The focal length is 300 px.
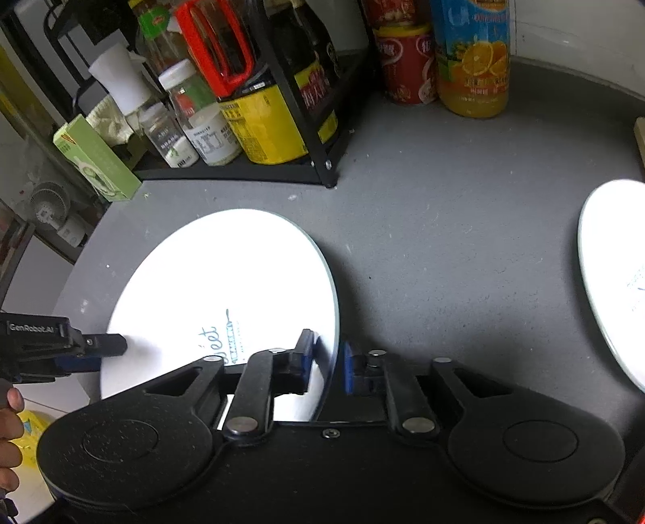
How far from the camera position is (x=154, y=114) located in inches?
10.95

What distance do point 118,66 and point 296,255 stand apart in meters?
0.344

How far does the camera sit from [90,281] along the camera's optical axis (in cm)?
32.2

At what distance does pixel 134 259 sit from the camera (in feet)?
1.002

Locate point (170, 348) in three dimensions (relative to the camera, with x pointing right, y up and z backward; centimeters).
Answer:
(-11.8, -6.0, -19.3)

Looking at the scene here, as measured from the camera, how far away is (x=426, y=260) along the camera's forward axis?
0.205 m

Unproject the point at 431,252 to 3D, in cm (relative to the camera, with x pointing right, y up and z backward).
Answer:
(7.2, 1.1, -20.6)

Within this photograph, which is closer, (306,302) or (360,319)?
(306,302)

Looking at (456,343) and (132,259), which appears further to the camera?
(132,259)

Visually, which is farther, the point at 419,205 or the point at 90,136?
the point at 90,136

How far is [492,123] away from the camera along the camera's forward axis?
0.252m

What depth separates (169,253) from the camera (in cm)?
20.2

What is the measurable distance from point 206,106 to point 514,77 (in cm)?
35.2

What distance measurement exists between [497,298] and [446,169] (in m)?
0.122

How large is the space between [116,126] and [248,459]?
0.547 metres

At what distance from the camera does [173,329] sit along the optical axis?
0.199 metres

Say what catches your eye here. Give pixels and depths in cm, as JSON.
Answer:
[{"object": "green box", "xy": [97, 161], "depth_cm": 31.5}, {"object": "red can", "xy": [403, 65], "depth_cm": 25.1}, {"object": "orange juice bottle", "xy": [476, 61], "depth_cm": 20.0}]

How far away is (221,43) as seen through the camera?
6.71 inches
